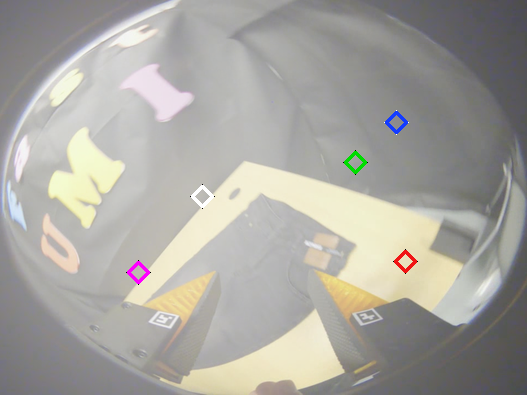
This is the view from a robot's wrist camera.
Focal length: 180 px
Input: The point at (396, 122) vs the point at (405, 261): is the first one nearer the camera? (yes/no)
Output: No.
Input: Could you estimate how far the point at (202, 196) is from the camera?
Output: 25.2 inches.
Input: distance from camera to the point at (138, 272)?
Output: 22.8 inches.
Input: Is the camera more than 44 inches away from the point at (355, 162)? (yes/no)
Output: No.
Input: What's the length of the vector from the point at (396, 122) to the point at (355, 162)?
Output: 13.5 inches.
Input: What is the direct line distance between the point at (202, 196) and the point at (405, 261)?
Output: 25.5 inches.
